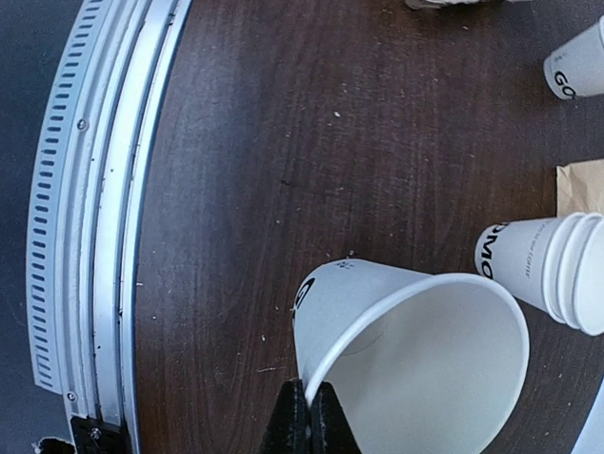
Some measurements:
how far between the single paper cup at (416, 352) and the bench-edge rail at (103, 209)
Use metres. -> 0.269 m
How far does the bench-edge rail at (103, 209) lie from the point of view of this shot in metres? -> 0.251 m
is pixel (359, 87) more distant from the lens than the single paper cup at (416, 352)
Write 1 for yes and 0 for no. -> 1
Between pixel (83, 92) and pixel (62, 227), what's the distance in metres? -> 0.129 m
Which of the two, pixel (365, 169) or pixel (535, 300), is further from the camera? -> pixel (365, 169)
